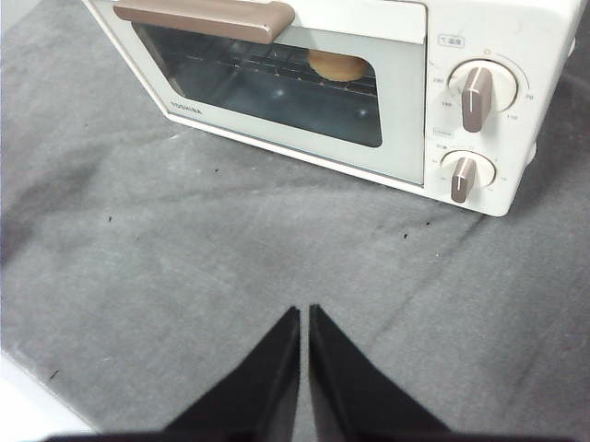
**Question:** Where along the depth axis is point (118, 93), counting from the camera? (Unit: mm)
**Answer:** Close to 571 mm.

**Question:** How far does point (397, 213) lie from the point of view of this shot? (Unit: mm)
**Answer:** Maybe 379 mm.

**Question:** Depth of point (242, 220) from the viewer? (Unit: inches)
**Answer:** 16 in.

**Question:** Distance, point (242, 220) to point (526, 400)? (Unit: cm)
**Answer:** I'd say 28 cm.

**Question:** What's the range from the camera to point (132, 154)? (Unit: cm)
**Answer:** Point (132, 154) sits about 50 cm away.

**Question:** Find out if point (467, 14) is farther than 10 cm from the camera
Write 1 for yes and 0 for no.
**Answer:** 1

